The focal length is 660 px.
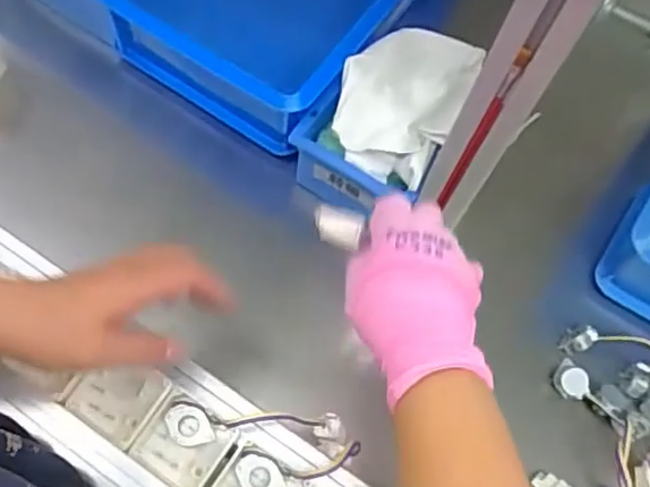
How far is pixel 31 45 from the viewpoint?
2.383ft

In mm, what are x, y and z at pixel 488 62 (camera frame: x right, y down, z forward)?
(98, -110, 431)

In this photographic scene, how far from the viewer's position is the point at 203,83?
668 millimetres

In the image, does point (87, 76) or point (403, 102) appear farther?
point (87, 76)

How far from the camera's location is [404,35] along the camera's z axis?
65.3 centimetres

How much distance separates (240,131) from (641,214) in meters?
0.366

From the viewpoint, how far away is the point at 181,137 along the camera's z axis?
700mm

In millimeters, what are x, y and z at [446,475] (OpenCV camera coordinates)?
(56, 109, 308)

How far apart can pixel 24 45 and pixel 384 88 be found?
16.52 inches

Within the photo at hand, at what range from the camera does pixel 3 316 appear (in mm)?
339

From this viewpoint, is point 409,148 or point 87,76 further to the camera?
point 87,76

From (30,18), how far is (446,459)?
26.21 inches

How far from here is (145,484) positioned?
39.2cm

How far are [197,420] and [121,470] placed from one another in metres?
0.056

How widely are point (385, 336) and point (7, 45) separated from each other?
1.849 feet

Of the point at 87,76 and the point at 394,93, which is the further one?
the point at 87,76

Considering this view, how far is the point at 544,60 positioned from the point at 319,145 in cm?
21.6

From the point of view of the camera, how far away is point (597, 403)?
574 millimetres

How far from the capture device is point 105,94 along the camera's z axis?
0.714 meters

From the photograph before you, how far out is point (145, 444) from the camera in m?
0.401

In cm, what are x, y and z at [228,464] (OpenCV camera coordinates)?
(-6.2, 14.0, 40.1)
